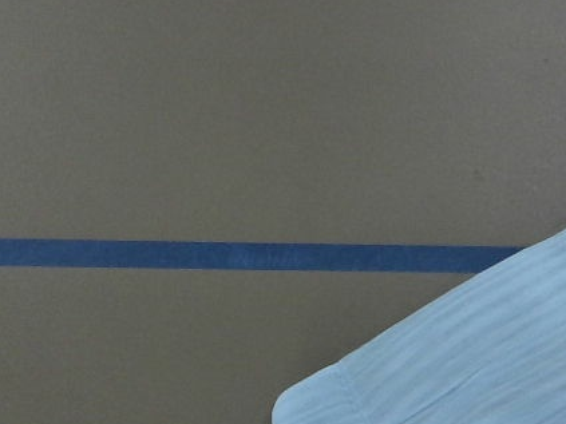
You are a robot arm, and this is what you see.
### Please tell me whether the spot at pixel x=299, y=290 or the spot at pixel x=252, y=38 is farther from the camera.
spot at pixel x=252, y=38

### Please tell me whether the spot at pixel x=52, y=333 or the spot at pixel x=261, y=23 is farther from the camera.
spot at pixel x=261, y=23

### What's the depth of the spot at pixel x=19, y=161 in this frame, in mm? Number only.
227

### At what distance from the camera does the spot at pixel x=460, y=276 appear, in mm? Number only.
216

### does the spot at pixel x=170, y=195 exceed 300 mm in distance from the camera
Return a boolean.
False

